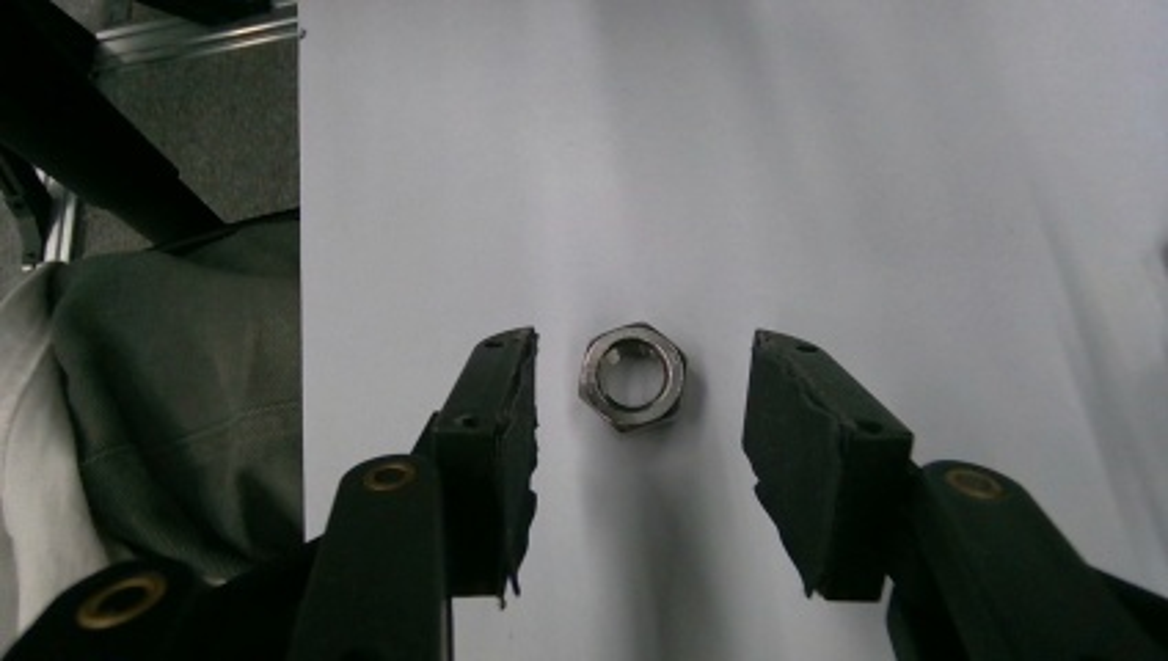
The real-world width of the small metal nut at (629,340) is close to 0.022 metres.
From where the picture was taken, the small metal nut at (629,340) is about 0.124 metres away.
